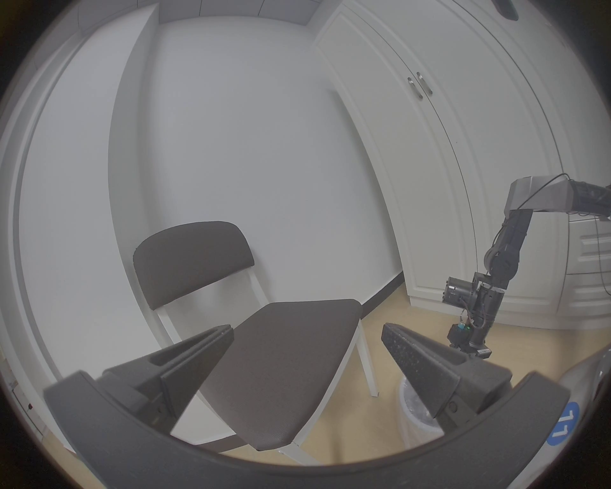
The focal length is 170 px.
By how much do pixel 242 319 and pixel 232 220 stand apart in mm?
433

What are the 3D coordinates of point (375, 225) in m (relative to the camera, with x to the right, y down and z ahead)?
(0.475, -0.132, 1.052)

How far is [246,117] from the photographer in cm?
70.3

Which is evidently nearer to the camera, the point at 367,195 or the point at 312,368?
the point at 312,368

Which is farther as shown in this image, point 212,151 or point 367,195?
point 367,195

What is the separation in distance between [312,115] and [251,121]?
1.328 ft

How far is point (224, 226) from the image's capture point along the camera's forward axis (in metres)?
0.56

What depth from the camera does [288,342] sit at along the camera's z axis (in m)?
0.33

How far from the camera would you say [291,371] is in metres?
0.24

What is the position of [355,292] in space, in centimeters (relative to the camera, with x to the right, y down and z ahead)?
(30.1, 28.6, 94.6)

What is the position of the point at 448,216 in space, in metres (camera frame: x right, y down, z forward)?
(0.590, -0.115, 0.539)

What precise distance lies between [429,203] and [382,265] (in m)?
0.57

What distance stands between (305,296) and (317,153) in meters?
0.79

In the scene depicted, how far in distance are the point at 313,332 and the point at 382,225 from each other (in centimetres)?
95.7

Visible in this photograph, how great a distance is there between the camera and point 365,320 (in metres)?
0.93

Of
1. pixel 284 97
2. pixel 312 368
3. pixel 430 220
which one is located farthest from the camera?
pixel 284 97

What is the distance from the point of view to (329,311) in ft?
1.33

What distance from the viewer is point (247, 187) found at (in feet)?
2.31

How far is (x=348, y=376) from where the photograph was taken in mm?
585

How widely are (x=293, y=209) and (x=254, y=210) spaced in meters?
0.19

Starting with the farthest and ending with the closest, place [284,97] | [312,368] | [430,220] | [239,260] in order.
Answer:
[284,97], [430,220], [239,260], [312,368]

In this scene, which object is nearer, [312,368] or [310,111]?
[312,368]

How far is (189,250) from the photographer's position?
1.413ft
